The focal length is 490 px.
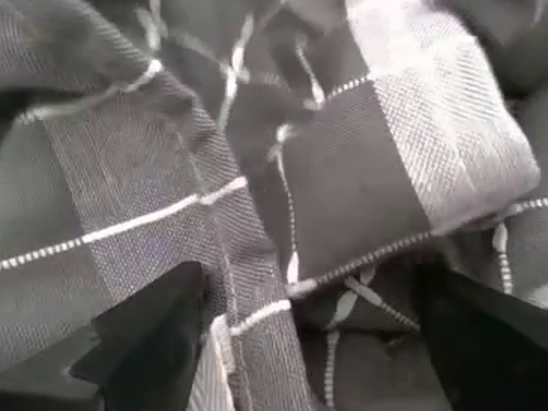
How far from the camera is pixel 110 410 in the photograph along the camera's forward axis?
6.0cm

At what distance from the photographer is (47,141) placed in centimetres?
10.7

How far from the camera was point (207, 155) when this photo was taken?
0.340ft

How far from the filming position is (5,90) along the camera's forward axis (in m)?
0.106

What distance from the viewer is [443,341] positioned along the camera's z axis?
99 mm

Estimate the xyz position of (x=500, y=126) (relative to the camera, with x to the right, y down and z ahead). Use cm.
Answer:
(4.4, -1.5, 9.5)

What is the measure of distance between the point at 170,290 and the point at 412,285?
0.175 ft

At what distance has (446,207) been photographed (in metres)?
0.095

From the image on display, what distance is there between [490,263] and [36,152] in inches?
4.01

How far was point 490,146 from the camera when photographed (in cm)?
9.4

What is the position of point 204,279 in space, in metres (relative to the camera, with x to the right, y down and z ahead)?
(-0.014, 0.015, 0.101)

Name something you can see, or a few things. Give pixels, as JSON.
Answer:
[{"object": "dark plaid towel", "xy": [280, 183]}]

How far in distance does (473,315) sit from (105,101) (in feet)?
0.286

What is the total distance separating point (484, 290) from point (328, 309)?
3.3 cm

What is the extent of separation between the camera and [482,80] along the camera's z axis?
0.098 metres
